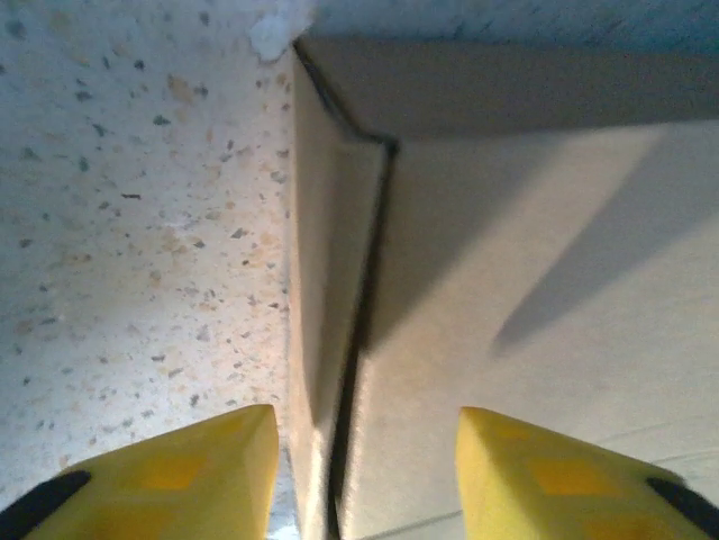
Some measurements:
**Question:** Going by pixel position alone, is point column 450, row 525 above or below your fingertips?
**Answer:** below

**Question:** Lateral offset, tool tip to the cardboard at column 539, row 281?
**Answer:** 3.3 centimetres right

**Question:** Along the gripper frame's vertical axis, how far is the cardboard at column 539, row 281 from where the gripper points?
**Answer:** 3.3 centimetres up

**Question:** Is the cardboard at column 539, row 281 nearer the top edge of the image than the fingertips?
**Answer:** yes

